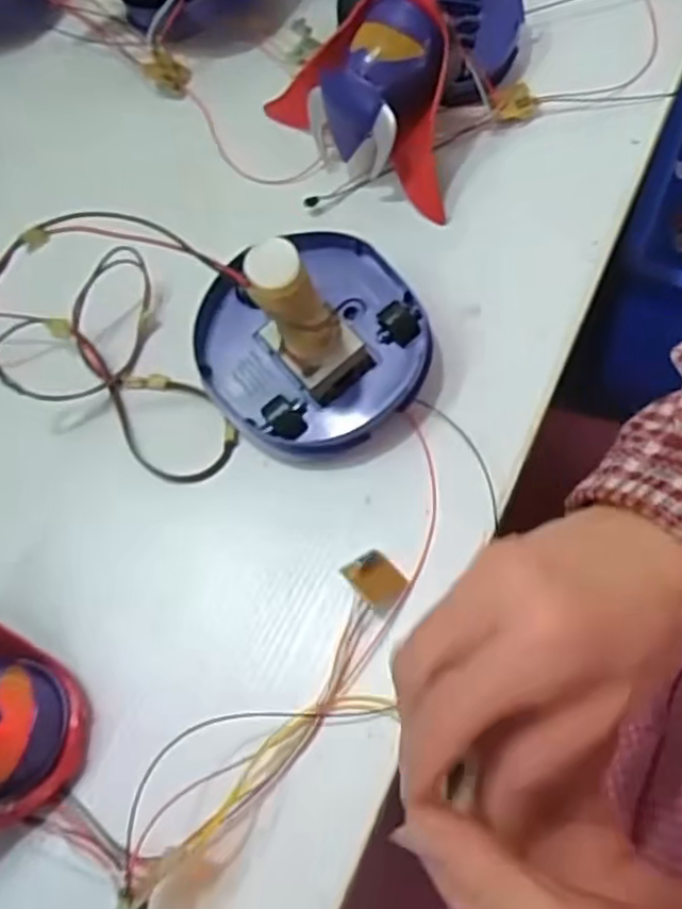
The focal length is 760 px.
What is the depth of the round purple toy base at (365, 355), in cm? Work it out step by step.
Opposite edges: (193, 343), (434, 343)
Real span ≈ 11.6 cm
Span in pixels = 434 - 193 = 241 px
Depth = focal length × real span / span in pixels = 760 × 11.6 / 241 = 36.6 cm
